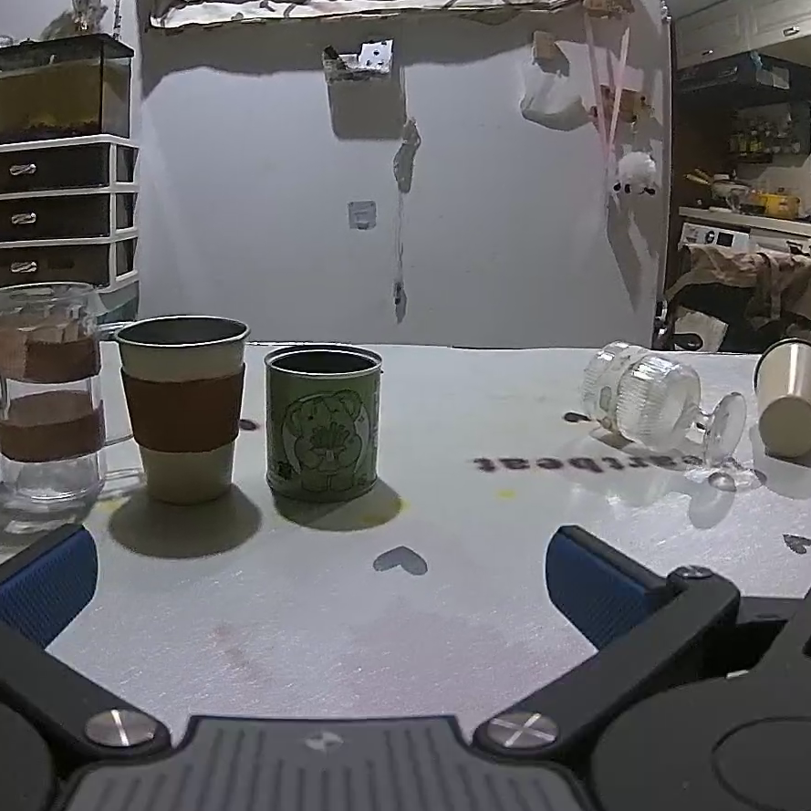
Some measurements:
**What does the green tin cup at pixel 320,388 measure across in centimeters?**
6.8 centimeters

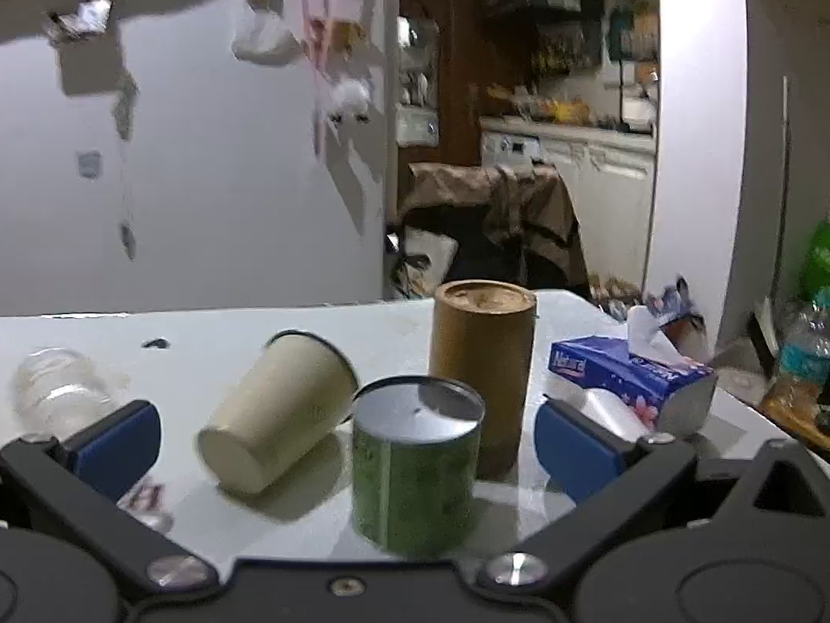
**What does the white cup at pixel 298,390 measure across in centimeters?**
6.4 centimeters

